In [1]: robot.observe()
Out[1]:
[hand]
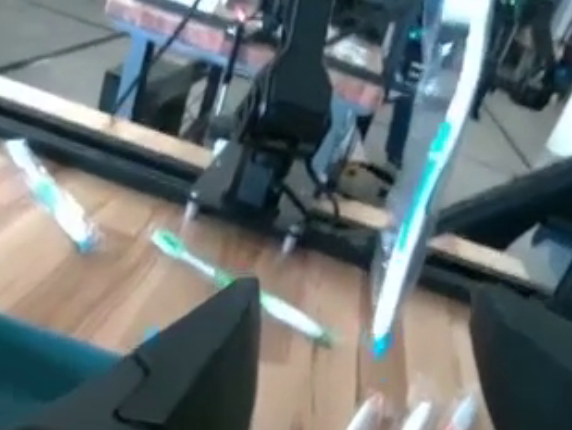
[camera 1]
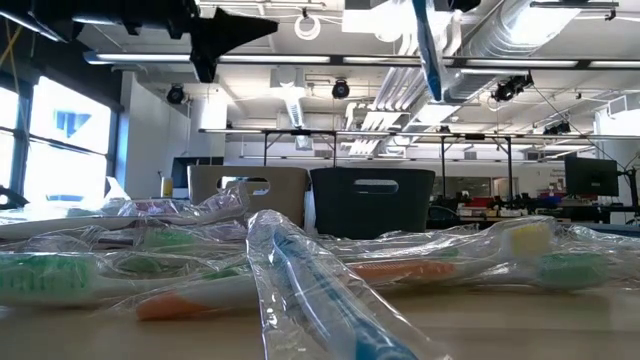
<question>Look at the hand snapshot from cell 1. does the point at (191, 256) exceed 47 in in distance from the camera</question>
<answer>no</answer>
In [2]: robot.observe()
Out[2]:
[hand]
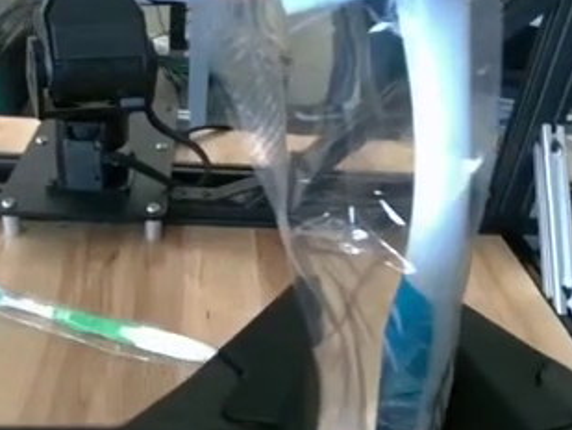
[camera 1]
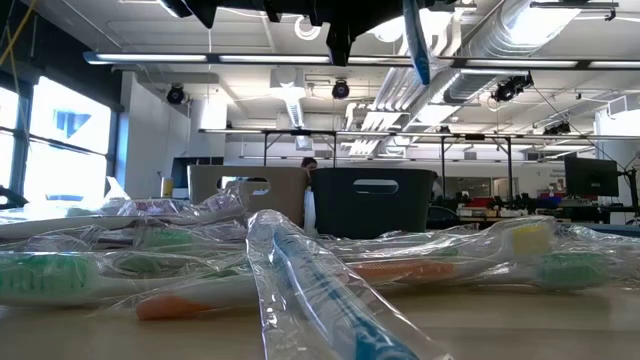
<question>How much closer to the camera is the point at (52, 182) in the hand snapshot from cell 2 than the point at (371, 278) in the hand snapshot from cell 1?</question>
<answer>5.4 in</answer>
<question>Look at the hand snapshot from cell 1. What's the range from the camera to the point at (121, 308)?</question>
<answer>roughly 18.6 in</answer>
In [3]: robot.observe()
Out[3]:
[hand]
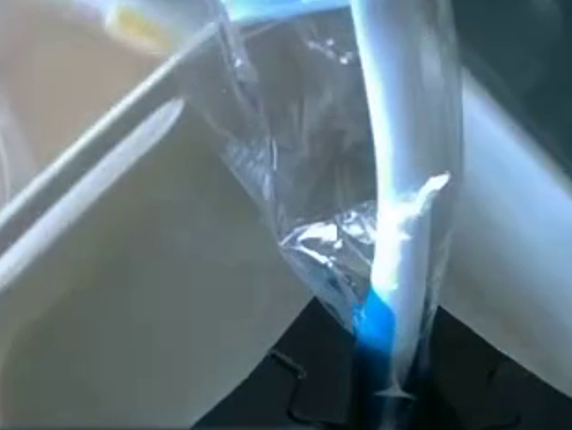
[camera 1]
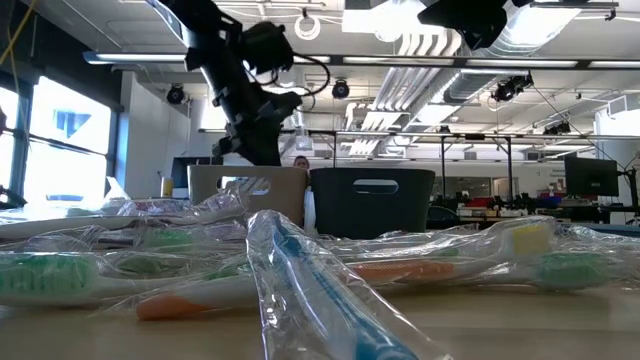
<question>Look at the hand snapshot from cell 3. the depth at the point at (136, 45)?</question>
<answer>roughly 7.2 in</answer>
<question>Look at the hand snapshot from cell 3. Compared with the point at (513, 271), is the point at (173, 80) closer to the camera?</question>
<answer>yes</answer>
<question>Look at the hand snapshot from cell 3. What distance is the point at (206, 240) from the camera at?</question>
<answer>roughly 7.2 in</answer>
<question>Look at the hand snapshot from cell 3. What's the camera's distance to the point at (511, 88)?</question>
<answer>roughly 8.2 in</answer>
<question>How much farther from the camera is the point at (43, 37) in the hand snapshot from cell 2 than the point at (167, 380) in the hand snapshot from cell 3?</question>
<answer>9.3 in</answer>
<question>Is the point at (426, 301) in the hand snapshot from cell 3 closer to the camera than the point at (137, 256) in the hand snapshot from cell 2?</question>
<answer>yes</answer>
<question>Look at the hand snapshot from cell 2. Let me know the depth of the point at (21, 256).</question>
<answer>roughly 17.8 in</answer>
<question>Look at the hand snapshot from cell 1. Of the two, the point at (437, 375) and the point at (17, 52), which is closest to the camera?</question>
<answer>the point at (437, 375)</answer>
